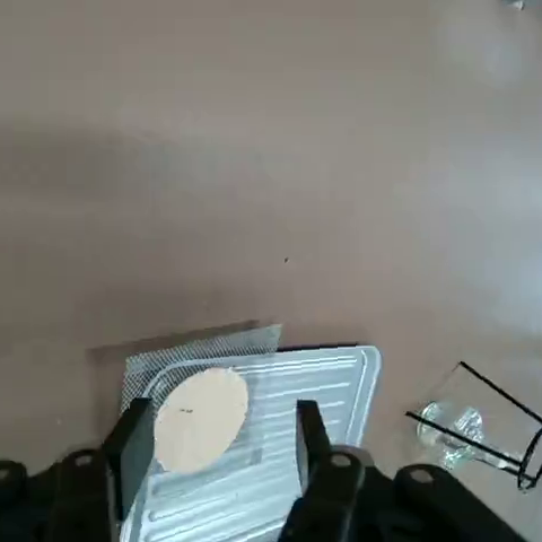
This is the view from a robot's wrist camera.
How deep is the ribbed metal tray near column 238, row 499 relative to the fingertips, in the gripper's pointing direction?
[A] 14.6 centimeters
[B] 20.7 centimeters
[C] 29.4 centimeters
B

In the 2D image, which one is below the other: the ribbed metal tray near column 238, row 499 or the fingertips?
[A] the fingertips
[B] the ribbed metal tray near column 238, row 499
B

